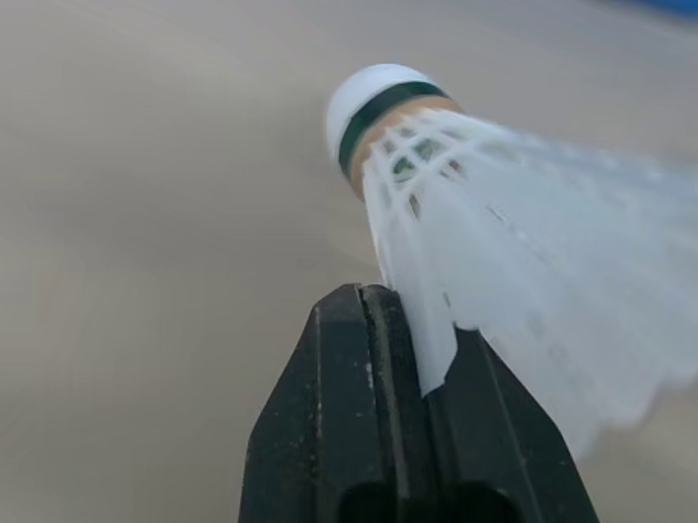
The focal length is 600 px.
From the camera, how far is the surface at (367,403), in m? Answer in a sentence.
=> In this image, the depth of the surface at (367,403) is roughly 0.063 m.
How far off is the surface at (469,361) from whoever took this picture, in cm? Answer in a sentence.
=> The surface at (469,361) is at a depth of 6.9 cm.
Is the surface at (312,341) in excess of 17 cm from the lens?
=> nope
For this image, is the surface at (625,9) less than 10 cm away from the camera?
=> nope
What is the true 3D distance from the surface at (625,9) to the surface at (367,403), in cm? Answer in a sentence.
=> Going straight from the surface at (625,9) to the surface at (367,403) covers 22.3 cm.
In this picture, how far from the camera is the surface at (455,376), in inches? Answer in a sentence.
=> The range from the camera to the surface at (455,376) is 2.6 in.
